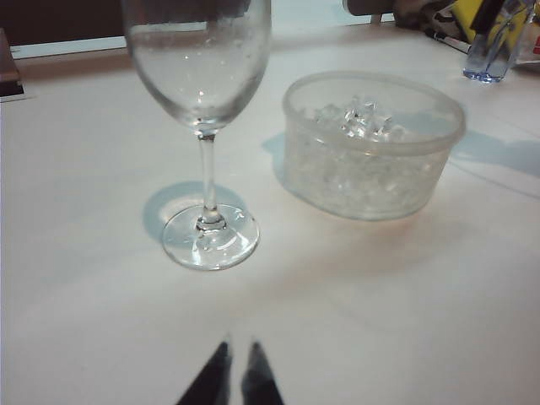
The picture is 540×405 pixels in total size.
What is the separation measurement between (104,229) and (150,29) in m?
0.17

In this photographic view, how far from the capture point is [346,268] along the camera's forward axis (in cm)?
27.7

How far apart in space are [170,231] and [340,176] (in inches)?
5.46

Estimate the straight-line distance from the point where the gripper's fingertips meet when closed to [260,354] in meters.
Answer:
0.14

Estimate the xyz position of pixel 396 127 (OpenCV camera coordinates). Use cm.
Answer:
(10.9, -6.9, 35.1)

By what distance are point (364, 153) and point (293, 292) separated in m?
0.11

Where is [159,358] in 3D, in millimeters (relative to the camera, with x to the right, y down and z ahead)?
(-66, 87, 215)

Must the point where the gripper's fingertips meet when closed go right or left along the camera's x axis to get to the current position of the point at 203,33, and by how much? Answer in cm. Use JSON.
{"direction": "left", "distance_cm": 2.7}

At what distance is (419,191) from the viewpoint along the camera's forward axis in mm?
315

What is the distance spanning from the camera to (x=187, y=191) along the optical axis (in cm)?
33.7

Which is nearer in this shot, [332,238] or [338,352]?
[338,352]

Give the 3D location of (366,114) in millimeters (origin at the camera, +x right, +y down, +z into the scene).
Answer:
(84, -84, 359)

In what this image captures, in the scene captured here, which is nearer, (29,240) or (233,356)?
(233,356)

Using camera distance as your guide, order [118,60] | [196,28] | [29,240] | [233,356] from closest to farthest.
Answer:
[196,28] < [233,356] < [29,240] < [118,60]

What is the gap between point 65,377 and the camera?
0.20 metres

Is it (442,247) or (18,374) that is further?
(442,247)

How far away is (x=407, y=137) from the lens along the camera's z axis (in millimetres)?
352

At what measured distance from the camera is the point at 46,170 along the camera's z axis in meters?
0.35

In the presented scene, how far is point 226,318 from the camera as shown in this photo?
23.8 cm

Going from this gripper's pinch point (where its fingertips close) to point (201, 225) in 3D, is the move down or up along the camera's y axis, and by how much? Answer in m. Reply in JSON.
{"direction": "up", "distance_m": 0.021}

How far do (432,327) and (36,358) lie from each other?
23.2cm

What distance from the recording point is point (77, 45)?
0.59 m

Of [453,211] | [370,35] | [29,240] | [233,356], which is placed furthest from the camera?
[370,35]

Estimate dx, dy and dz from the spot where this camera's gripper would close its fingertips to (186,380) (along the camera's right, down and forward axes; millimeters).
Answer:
(-40, 57, 112)

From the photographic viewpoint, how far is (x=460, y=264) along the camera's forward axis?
0.29 m

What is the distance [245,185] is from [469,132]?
29.4 centimetres

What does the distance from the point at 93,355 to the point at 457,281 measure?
0.789 feet
